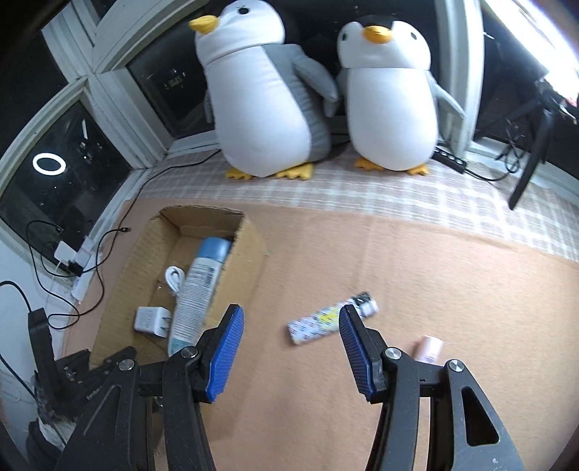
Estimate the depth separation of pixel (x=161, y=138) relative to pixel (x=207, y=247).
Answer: I'd say 24.5 cm.
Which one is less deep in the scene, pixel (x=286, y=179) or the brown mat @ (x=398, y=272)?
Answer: Closer: the brown mat @ (x=398, y=272)
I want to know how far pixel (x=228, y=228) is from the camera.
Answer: 25.6 cm, roughly.
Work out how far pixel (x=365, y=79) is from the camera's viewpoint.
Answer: The camera is 18.2 cm from pixel (x=365, y=79).
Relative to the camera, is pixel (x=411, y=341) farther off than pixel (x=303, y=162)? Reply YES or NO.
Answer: NO.
